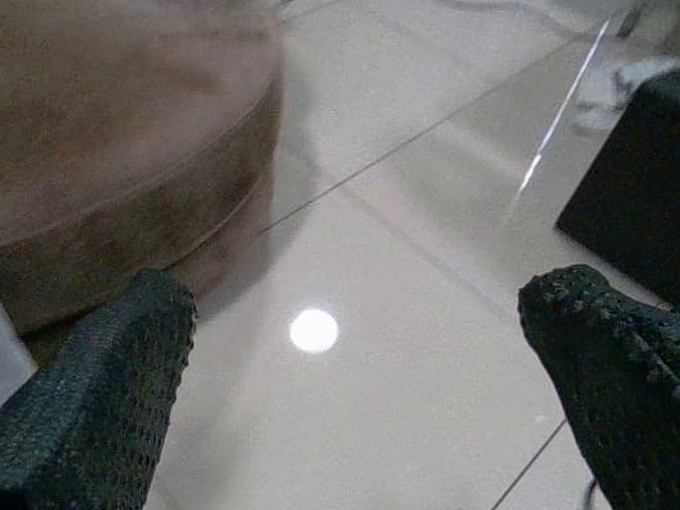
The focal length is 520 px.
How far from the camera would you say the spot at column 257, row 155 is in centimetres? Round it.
69 centimetres.
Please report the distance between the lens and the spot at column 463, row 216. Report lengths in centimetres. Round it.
101 centimetres.
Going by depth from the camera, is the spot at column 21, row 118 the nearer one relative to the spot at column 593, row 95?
Yes.
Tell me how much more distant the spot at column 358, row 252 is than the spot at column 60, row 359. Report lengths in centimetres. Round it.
88 centimetres.
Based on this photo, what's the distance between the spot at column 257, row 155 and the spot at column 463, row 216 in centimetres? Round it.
48 centimetres.
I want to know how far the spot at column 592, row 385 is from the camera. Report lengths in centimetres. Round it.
8 centimetres.
